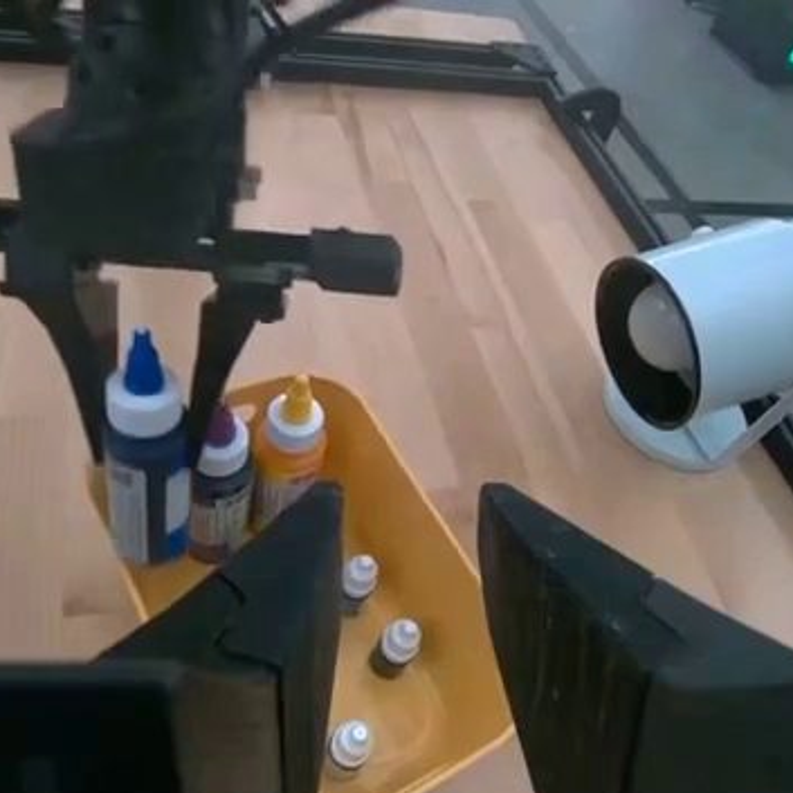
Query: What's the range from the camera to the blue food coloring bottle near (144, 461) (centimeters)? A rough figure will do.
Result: 28cm
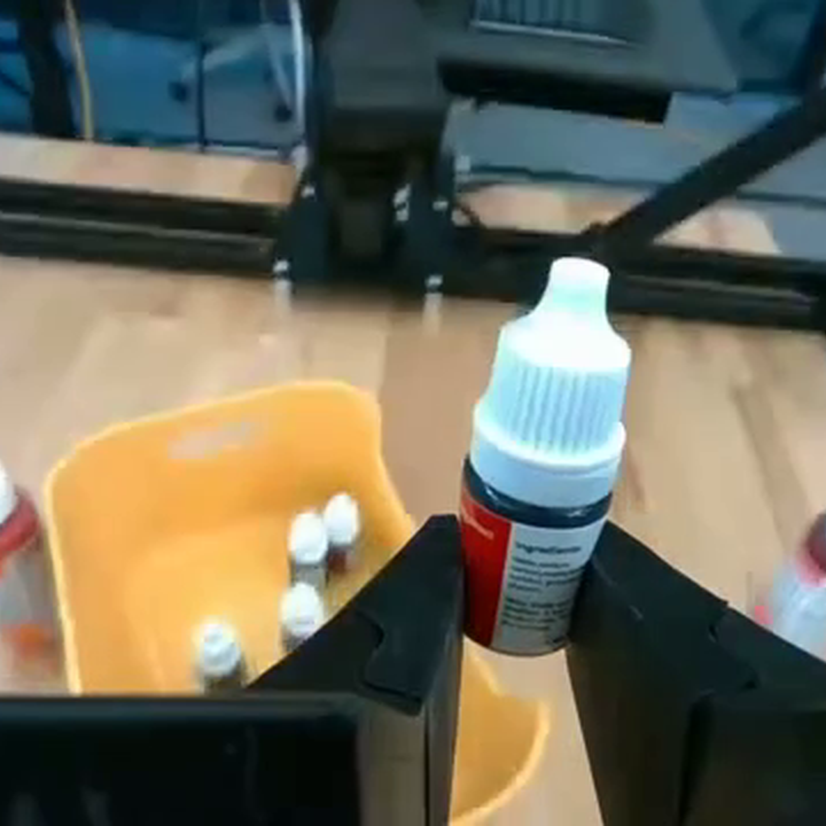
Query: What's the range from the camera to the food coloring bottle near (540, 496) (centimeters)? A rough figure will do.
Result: 8cm
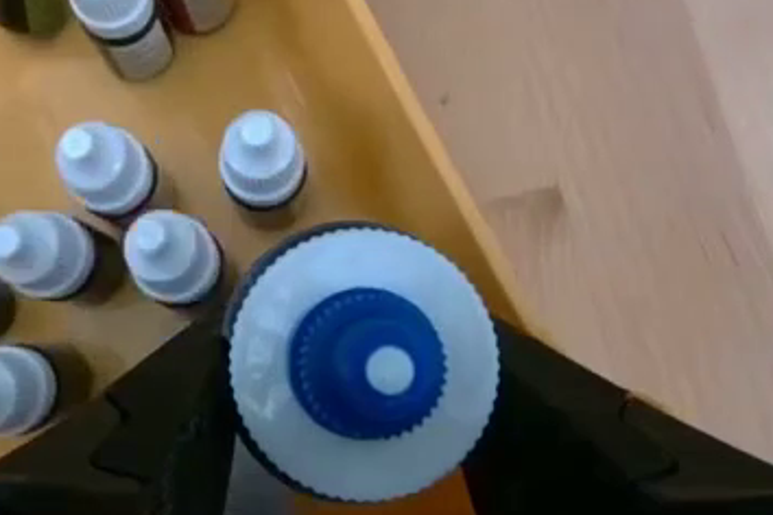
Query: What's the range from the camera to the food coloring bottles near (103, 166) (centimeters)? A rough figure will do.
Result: 13cm
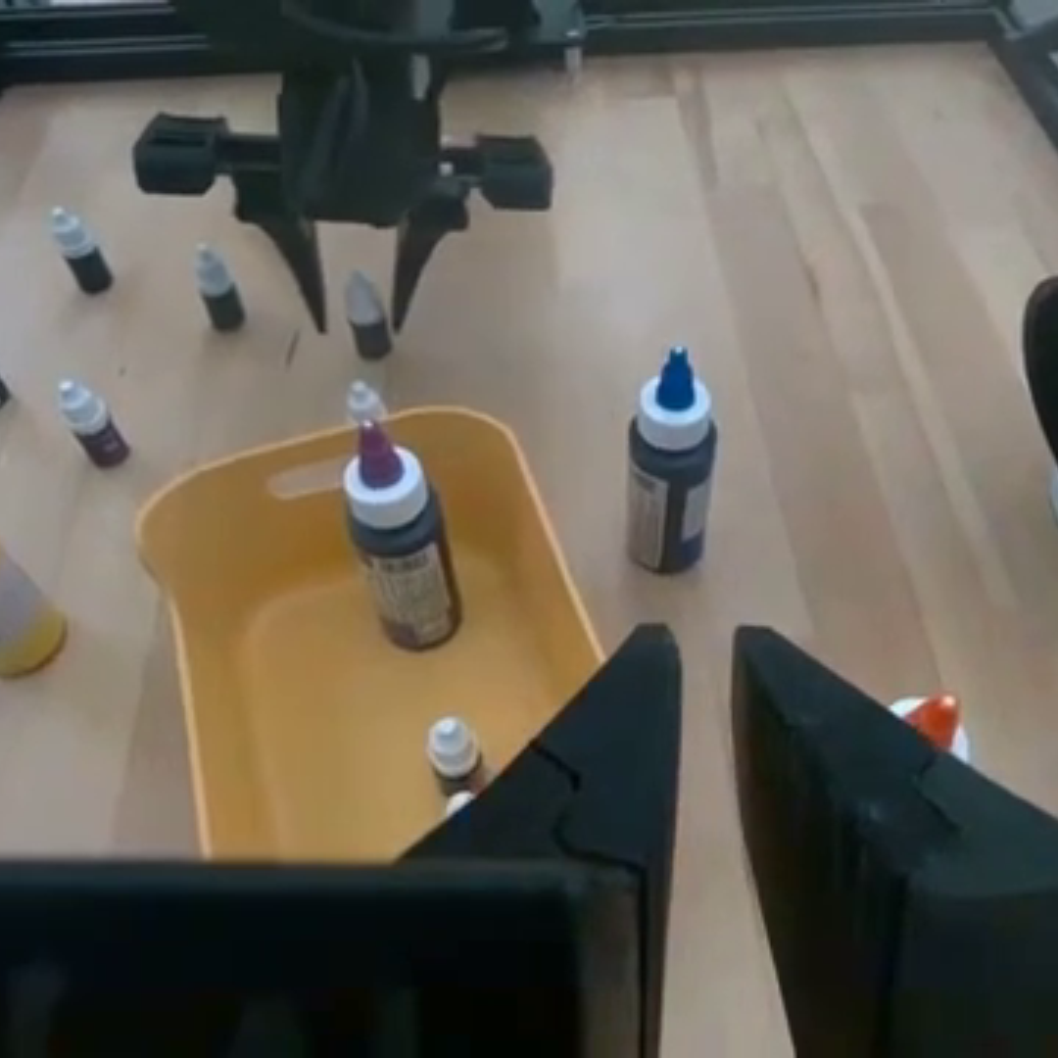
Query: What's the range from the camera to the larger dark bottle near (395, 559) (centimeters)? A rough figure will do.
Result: 35cm
